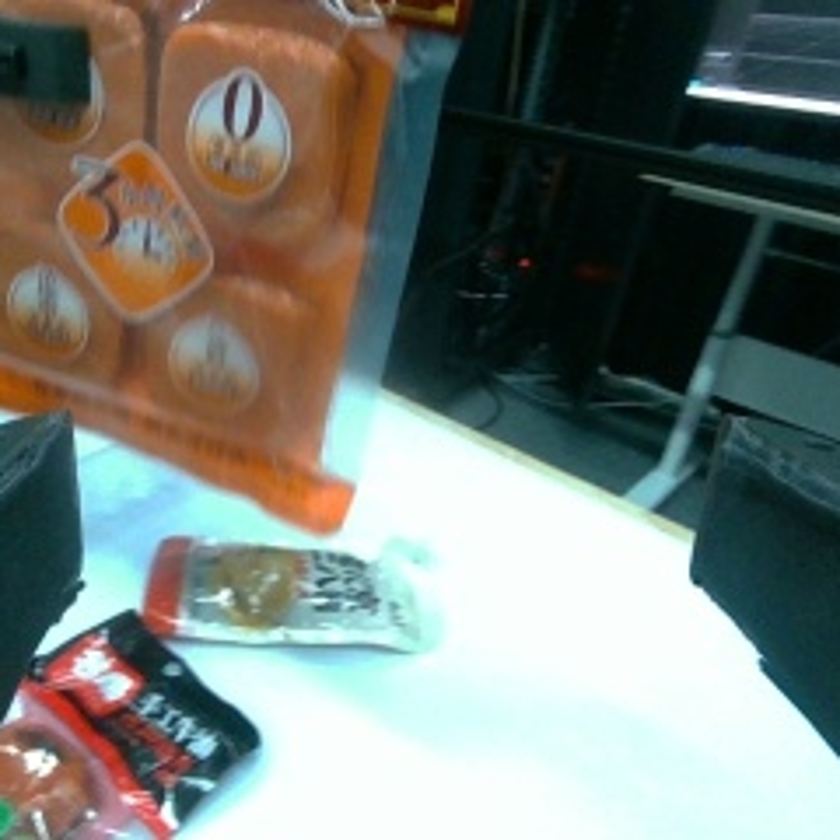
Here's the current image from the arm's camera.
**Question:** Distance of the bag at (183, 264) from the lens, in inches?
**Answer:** 10.0

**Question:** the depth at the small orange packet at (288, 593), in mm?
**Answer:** 420

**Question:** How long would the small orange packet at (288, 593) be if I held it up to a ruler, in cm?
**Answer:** 15.4

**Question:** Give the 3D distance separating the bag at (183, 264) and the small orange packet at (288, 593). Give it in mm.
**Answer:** 224

